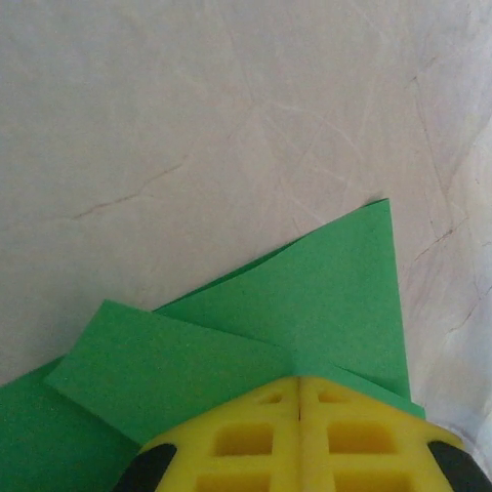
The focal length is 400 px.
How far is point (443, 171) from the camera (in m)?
0.125
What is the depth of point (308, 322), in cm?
9.0
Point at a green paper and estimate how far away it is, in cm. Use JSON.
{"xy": [148, 371], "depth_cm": 6.3}
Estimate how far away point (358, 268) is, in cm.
9.9
